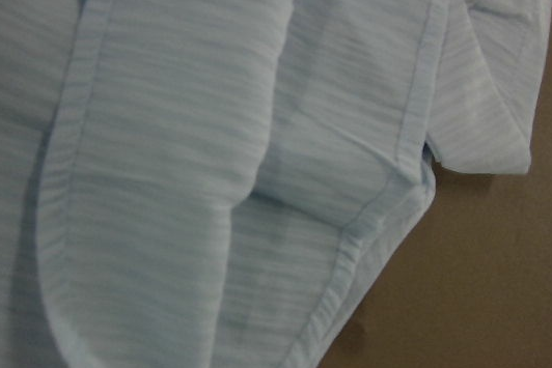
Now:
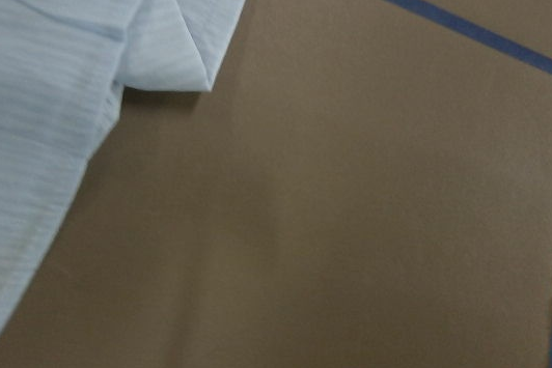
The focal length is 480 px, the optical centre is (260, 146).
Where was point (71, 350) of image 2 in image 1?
out of view
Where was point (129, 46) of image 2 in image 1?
[444, 120]
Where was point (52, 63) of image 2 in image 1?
[373, 142]
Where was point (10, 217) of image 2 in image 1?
[335, 327]
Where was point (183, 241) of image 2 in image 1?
[488, 345]
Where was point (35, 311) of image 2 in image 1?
out of view
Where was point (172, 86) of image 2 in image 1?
[485, 168]
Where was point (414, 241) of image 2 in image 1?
out of view
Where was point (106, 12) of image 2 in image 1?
[422, 81]
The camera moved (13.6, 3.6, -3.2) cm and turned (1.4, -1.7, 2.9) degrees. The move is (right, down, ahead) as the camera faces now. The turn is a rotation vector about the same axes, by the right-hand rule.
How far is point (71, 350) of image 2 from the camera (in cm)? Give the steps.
In image 1: out of view, so can't triangulate
Estimated depth ≈ 19.9 cm
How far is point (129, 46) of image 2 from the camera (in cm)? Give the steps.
In image 1: (444, 120)
Lens distortion: small
Without the rotation = (444, 120) rotated by (-1.4, 1.7, -2.9) degrees = (459, 122)
Parallax in x = 459 - 129 = 330 px
Pixels from centre = 459 - 260 = 199 px
Depth = (focal length * move right - pixels from centre * move ahead) / parallax = (480 * 13.6 - 199 * (-3.2)) / 330 = (6528 - (-636.8)) / 330 = 7164.8 / 330 = 21.7 cm
